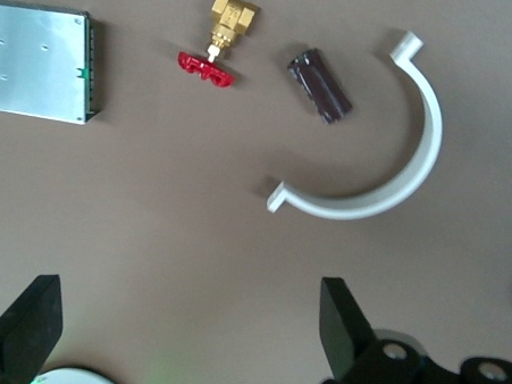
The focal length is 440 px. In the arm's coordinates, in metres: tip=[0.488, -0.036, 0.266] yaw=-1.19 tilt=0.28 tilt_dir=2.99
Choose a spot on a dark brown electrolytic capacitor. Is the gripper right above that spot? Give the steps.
Dark brown electrolytic capacitor: at (309, 69)
Going straight down, the gripper lands at: (248, 108)
Offset right in the image ≈ 0.053 m
Offset up in the image ≈ 0.041 m
Image right, in the arm's axes = (cos(yaw), sin(yaw)) = (cos(-1.19), sin(-1.19)) = (0.372, -0.928)
Image up, in the arm's axes = (-sin(yaw), cos(yaw)) = (0.928, 0.372)
Move = offset right · image right + offset up · image up = 0.053 · (0.372, -0.928) + 0.041 · (0.928, 0.372) = (0.058, -0.034) m
New position = tip + move = (0.488, -0.036) + (0.058, -0.034) = (0.546, -0.070) m
Length of the move = √(0.058² + (-0.034)²) = 0.067 m
Lined up (within 0.02 m)? 0.067 ≥ 0.02, so no
